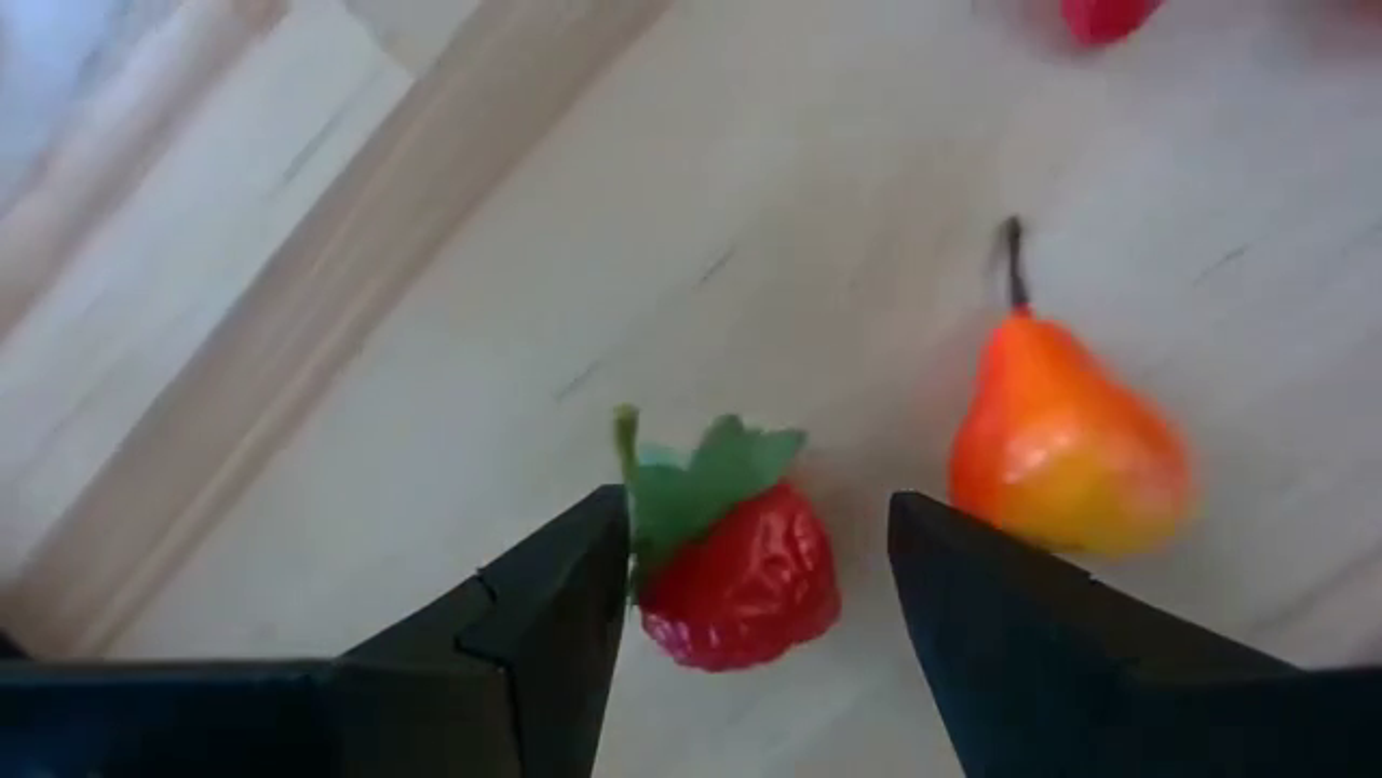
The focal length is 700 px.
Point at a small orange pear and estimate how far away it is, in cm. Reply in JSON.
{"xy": [1067, 454], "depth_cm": 8.8}
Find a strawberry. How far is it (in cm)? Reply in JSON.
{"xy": [737, 593], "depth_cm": 9.9}
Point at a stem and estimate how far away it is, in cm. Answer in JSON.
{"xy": [1020, 294], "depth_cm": 11.0}
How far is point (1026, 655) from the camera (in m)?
0.070
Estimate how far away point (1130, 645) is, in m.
0.061
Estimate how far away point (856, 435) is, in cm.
11.7
